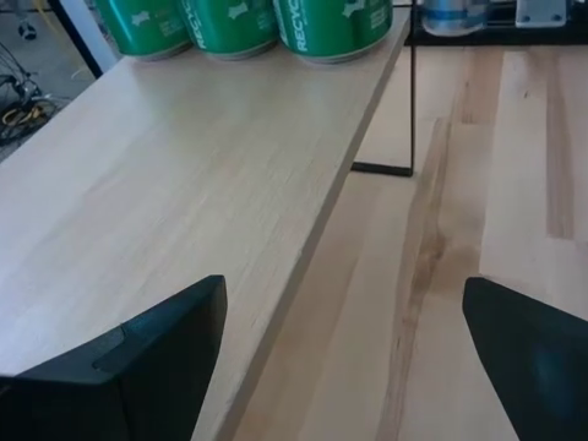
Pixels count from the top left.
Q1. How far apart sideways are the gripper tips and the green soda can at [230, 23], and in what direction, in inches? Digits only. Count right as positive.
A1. -2.2

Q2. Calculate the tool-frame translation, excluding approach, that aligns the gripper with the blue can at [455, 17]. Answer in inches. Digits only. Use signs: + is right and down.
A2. 4.1, -4.0

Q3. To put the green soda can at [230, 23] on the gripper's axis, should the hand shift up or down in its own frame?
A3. up

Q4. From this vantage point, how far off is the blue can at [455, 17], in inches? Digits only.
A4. 12.2

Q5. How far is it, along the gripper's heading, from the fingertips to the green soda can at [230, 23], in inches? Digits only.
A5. 6.1

